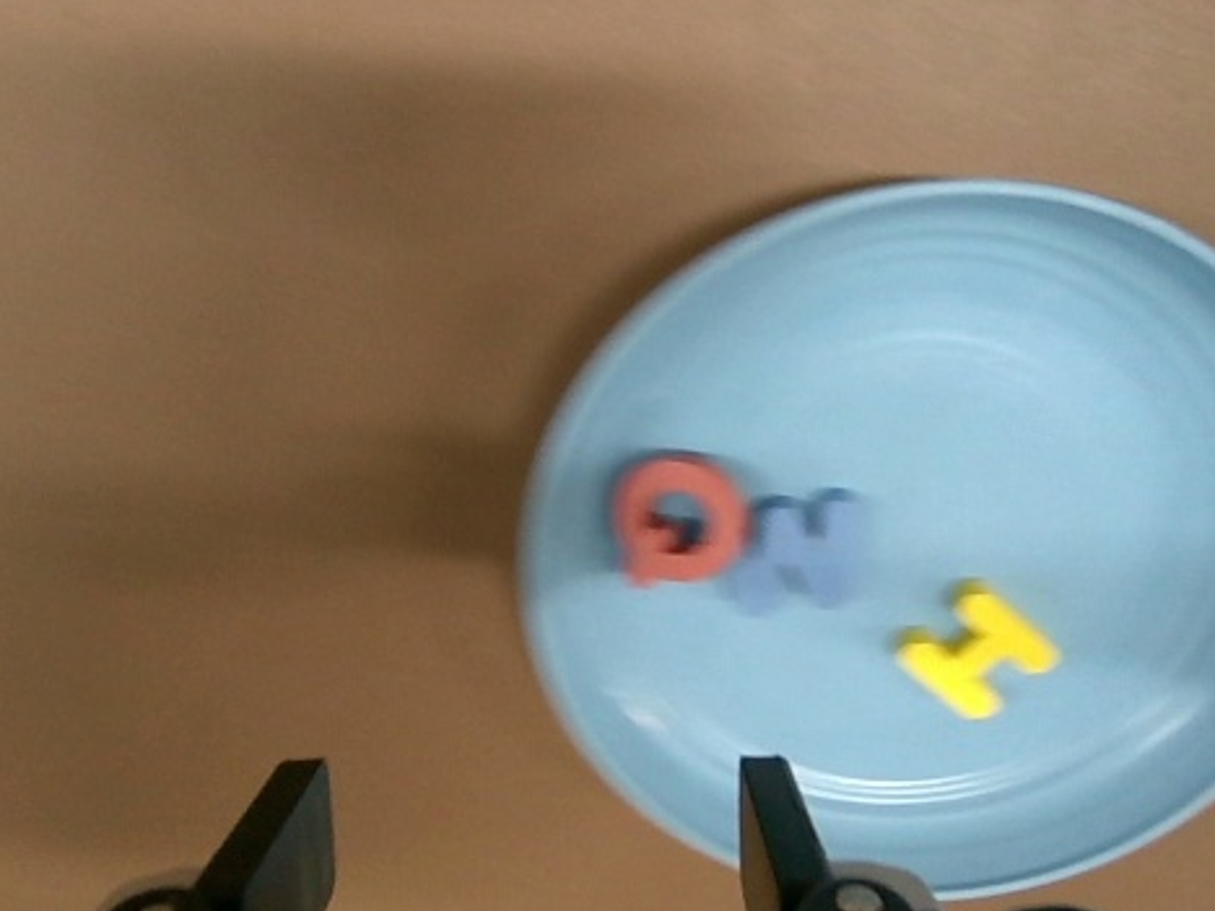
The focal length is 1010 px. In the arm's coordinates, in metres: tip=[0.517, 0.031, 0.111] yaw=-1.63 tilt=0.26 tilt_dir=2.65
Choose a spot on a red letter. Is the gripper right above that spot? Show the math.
Red letter: at (655, 551)
Spot straight below the gripper: (596, 524)
Gap right in the image ≈ 0.015 m
Gap up in the image ≈ -0.006 m
Image right, in the arm's axes = (cos(yaw), sin(yaw)) = (cos(-1.63), sin(-1.63)) = (-0.059, -0.998)
Image up, in the arm's axes = (-sin(yaw), cos(yaw)) = (0.998, -0.059)
Move = gap right × image right + gap up × image up = 0.015 × (-0.059, -0.998) + (-0.006) × (0.998, -0.059) = (-0.007, -0.015) m
Goal = tip + move = (0.517, 0.031) + (-0.007, -0.015) = (0.510, 0.016) m
Distance to move = √((-0.007)² + (-0.015)²) = 0.017 m
Lined up (within 0.02 m)? 0.017 < 0.02, so yes
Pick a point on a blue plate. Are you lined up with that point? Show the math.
Blue plate: at (1070, 411)
Spot straight below the gripper: (596, 524)
Gap right in the image ≈ 0.116 m
Gap up in the image ≈ 0.031 m
Image right, in the arm's axes = (cos(yaw), sin(yaw)) = (cos(-1.63), sin(-1.63)) = (-0.059, -0.998)
Image up, in the arm's axes = (-sin(yaw), cos(yaw)) = (0.998, -0.059)
Move = gap right × image right + gap up × image up = 0.116 × (-0.059, -0.998) + 0.031 × (0.998, -0.059) = (0.024, -0.118) m
Goal = tip + move = (0.517, 0.031) + (0.024, -0.118) = (0.541, -0.087) m
Distance to move = √(0.024² + (-0.118)²) = 0.120 m
Lined up (within 0.02 m)? 0.120 ≥ 0.02, so no
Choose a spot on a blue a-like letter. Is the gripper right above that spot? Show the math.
Blue a-like letter: at (806, 546)
Spot straight below the gripper: (596, 524)
Gap right in the image ≈ 0.053 m
Gap up in the image ≈ -0.005 m
Image right, in the arm's axes = (cos(yaw), sin(yaw)) = (cos(-1.63), sin(-1.63)) = (-0.059, -0.998)
Image up, in the arm's axes = (-sin(yaw), cos(yaw)) = (0.998, -0.059)
Move = gap right × image right + gap up × image up = 0.053 × (-0.059, -0.998) + (-0.005) × (0.998, -0.059) = (-0.008, -0.053) m
Goal = tip + move = (0.517, 0.031) + (-0.008, -0.053) = (0.509, -0.022) m
Distance to move = √((-0.008)² + (-0.053)²) = 0.054 m
Lined up (within 0.02 m)? 0.054 ≥ 0.02, so no
